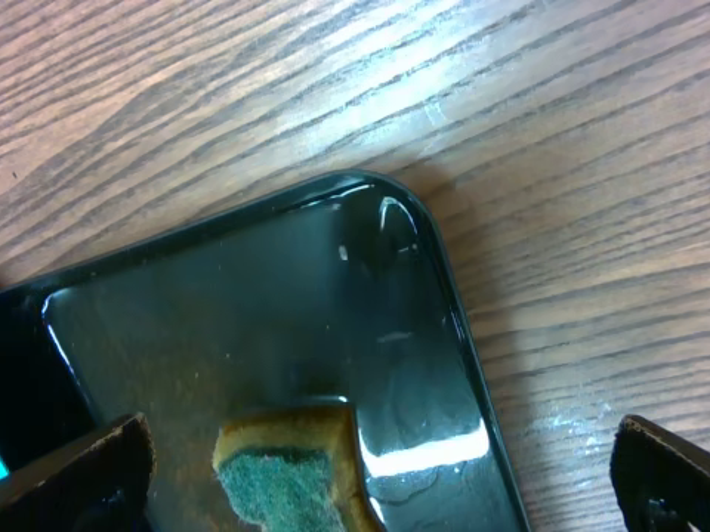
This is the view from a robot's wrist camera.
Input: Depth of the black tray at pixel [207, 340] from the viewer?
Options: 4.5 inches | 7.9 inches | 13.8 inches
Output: 7.9 inches
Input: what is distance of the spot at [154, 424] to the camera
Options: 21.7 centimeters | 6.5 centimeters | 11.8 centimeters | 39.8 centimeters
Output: 21.7 centimeters
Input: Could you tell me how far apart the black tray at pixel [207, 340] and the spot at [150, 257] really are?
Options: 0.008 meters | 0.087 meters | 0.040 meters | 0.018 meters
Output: 0.040 meters
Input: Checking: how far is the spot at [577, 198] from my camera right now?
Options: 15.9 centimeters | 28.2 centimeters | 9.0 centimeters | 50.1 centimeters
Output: 15.9 centimeters
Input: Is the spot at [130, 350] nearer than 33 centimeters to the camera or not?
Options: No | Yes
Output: Yes
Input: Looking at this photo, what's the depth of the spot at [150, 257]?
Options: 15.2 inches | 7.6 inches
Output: 7.6 inches
